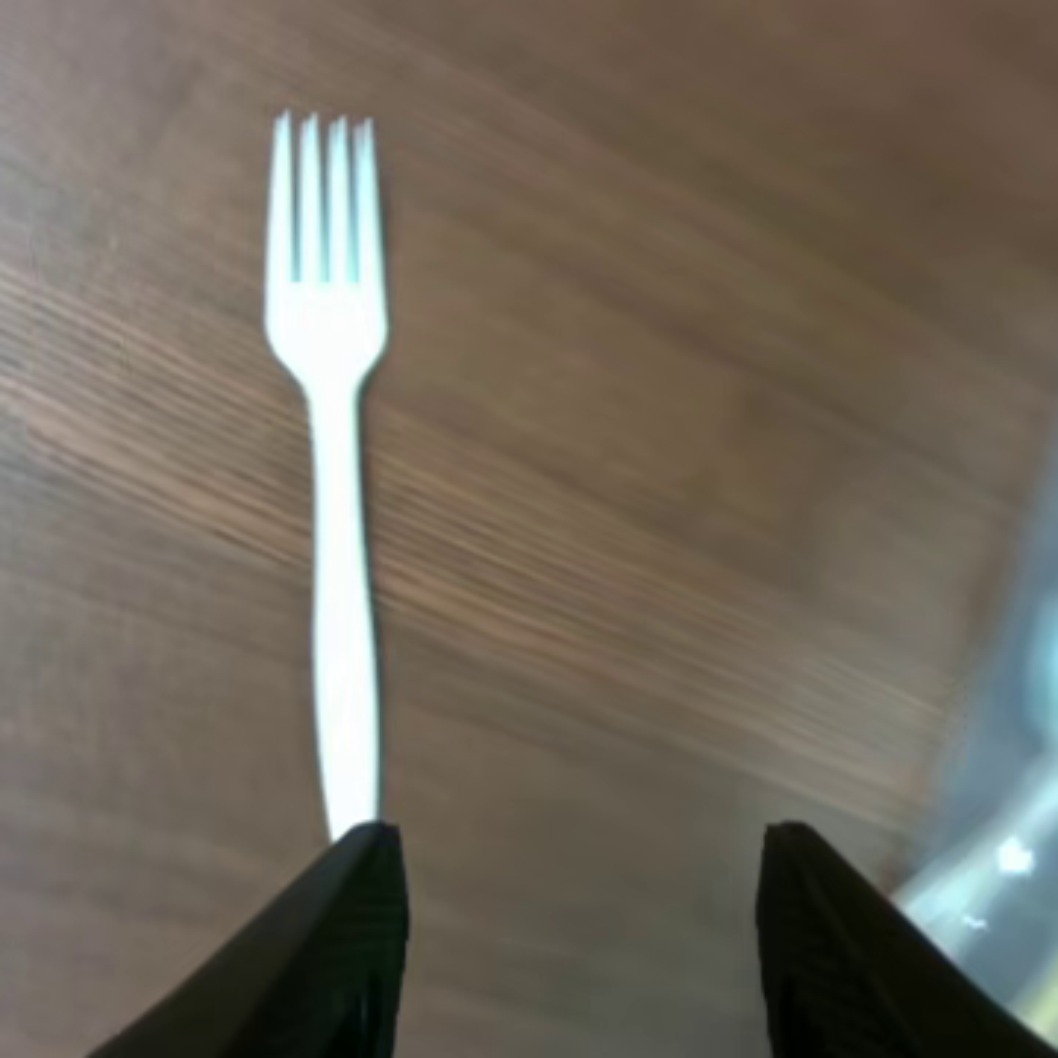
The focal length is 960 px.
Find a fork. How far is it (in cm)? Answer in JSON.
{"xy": [327, 298], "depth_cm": 23.6}
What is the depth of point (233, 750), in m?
0.227
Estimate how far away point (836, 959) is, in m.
0.068
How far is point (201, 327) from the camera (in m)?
0.226
